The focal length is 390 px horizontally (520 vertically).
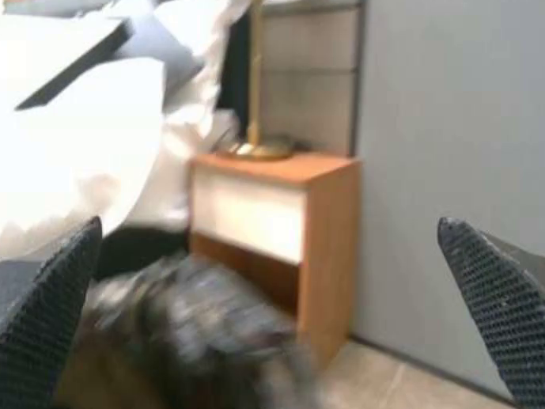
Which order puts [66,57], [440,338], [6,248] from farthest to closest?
[440,338]
[66,57]
[6,248]

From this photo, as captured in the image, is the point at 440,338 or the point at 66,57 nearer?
the point at 66,57

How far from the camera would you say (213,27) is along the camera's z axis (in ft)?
3.89

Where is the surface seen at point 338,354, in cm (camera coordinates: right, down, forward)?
(20.1, 34.9, 120.0)

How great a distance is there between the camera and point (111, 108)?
81.9cm

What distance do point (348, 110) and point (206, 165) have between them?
0.42 metres

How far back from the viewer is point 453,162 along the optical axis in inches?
39.59

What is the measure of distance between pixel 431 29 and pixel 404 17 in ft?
0.23

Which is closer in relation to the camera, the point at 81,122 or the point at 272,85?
the point at 81,122

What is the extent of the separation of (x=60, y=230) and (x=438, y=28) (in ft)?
3.03

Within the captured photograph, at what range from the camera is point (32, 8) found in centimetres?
199.6

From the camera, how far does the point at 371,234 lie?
3.812 feet

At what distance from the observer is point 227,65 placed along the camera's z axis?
126.9 centimetres

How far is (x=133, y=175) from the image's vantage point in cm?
85.0

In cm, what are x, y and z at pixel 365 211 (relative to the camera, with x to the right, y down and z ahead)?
(26.8, 1.7, 115.6)

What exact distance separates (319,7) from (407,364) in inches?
32.37

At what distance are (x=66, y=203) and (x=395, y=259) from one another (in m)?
0.87

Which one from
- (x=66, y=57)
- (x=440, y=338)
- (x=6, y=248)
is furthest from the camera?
(x=440, y=338)

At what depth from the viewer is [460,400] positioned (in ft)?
3.44

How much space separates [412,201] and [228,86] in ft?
2.07

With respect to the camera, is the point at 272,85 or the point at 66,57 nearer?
the point at 66,57

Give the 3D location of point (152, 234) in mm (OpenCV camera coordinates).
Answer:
(-331, 62, 1029)

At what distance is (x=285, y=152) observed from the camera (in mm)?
1086
